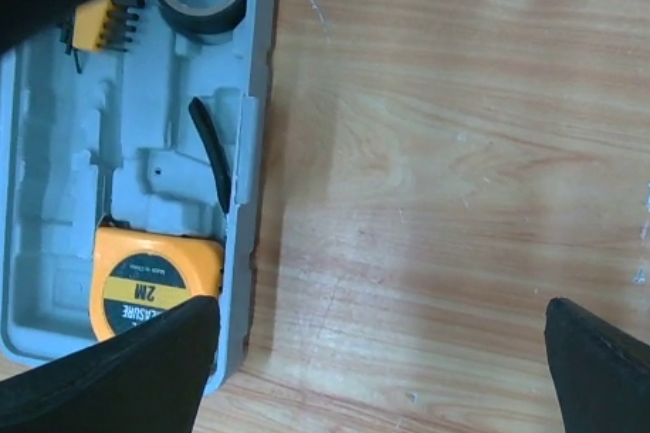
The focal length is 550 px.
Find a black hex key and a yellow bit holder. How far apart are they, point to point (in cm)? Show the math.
Black hex key: at (213, 152), depth ≈ 23.5 cm
Yellow bit holder: at (101, 19), depth ≈ 24.2 cm
Difference in the image plane ≈ 8.0 cm
Depth difference = 24.2 − 23.5 = 0.7 cm
Distance = √(difference in the image plane² + depth difference²) = √(8.0² + 0.7²) = 8.0 cm
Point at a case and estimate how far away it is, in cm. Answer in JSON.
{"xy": [256, 115], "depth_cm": 23.1}
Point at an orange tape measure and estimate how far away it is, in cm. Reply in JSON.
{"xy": [151, 293], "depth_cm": 22.8}
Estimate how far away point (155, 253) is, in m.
0.228
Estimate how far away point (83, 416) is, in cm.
8.8
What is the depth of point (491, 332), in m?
0.223
